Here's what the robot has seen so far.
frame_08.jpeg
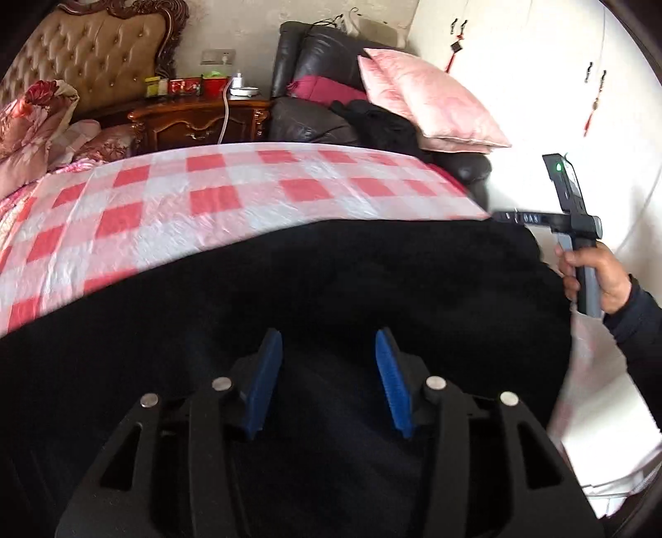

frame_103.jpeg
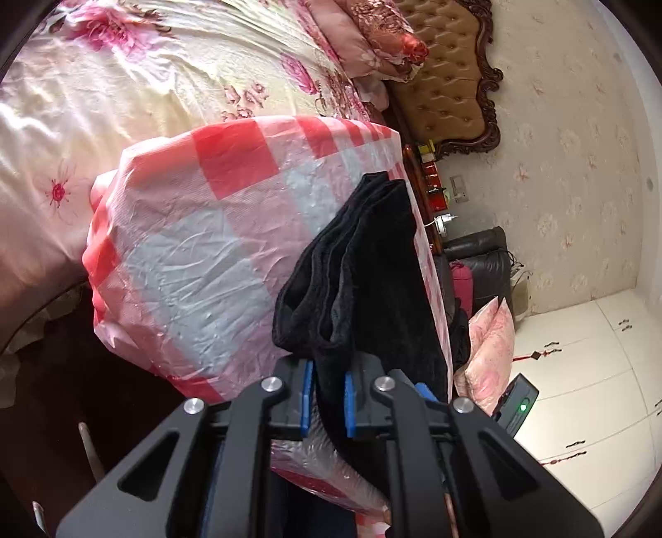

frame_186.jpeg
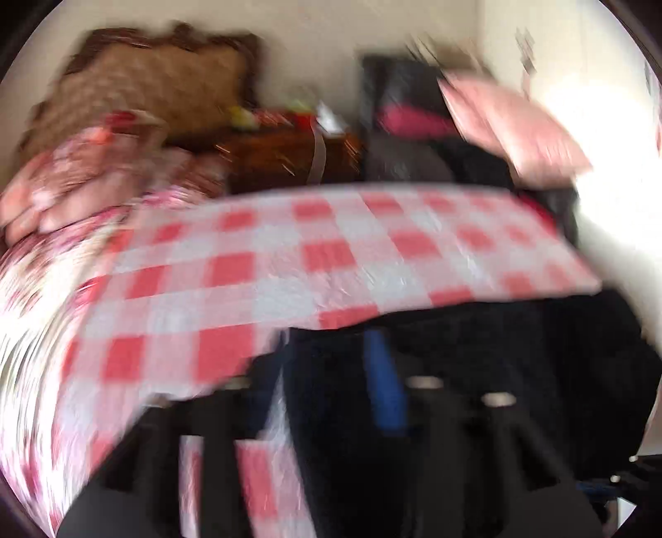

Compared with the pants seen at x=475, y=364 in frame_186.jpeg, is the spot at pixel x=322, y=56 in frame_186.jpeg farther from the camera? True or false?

true

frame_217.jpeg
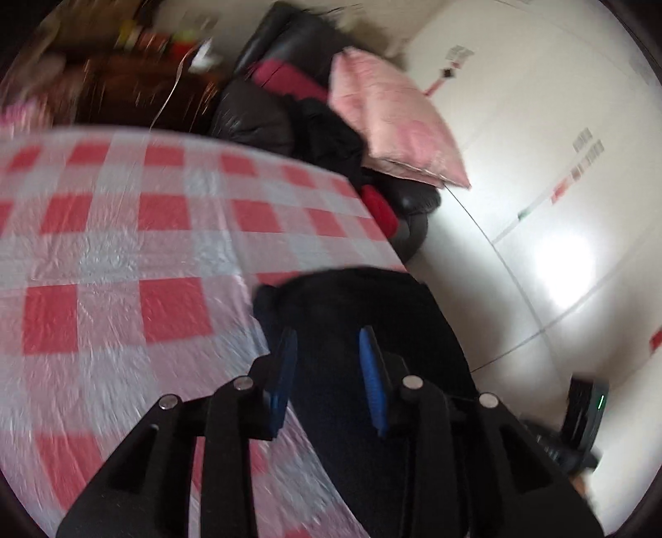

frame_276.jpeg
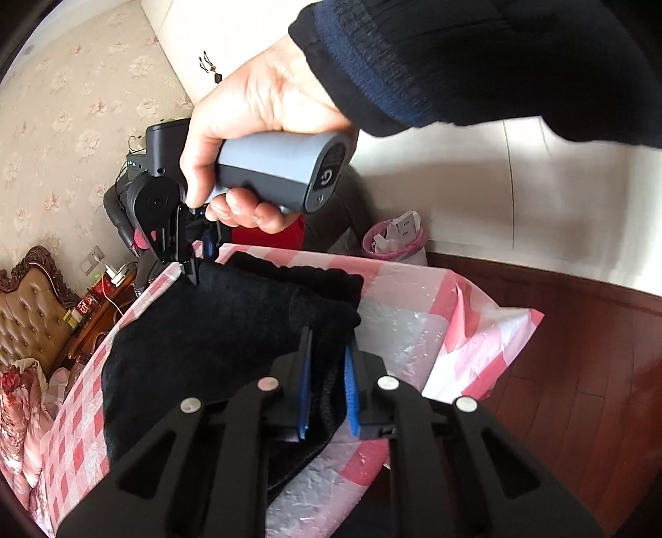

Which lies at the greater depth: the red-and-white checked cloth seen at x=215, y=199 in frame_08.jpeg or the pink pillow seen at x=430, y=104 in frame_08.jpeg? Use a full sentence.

Between the pink pillow seen at x=430, y=104 in frame_08.jpeg and the red-and-white checked cloth seen at x=215, y=199 in frame_08.jpeg, the one that lies farther from the camera is the pink pillow.

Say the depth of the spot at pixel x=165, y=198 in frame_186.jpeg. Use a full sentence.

The spot at pixel x=165, y=198 in frame_186.jpeg sits 0.747 m from the camera.

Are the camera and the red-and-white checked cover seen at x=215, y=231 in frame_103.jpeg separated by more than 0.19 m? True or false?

false

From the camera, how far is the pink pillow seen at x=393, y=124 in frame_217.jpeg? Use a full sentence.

Looking through the camera, the pink pillow seen at x=393, y=124 in frame_217.jpeg is about 0.670 m away.

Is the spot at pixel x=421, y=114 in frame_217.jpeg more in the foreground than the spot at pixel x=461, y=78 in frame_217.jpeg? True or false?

true

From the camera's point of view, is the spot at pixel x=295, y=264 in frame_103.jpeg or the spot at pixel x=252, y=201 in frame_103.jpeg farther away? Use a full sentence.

Looking at the spot at pixel x=252, y=201 in frame_103.jpeg and the spot at pixel x=295, y=264 in frame_103.jpeg, the one further back is the spot at pixel x=295, y=264 in frame_103.jpeg.

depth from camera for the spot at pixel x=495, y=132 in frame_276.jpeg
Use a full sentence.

Along the camera's viewing axis, the spot at pixel x=495, y=132 in frame_276.jpeg is 0.525 m out.

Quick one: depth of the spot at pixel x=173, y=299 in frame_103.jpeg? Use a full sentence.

The spot at pixel x=173, y=299 in frame_103.jpeg sits 0.082 m from the camera.

